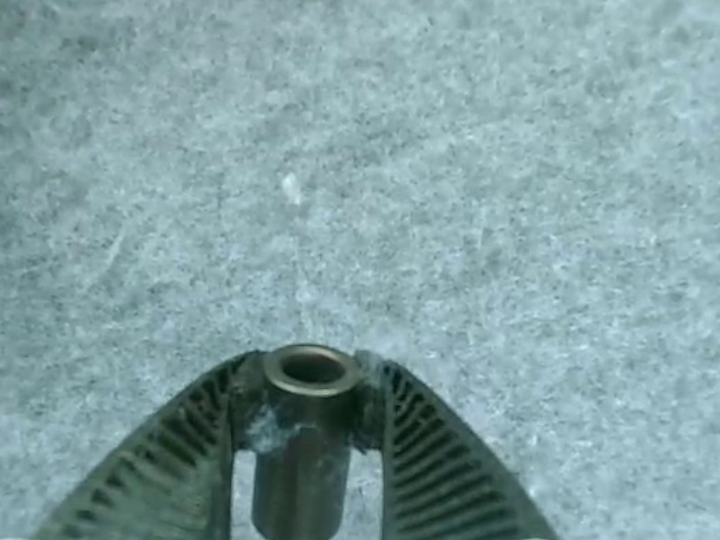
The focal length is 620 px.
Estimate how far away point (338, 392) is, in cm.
10.8
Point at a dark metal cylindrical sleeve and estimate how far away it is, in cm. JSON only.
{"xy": [302, 471], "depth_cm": 11.2}
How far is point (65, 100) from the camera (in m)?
0.19
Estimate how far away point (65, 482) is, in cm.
17.4
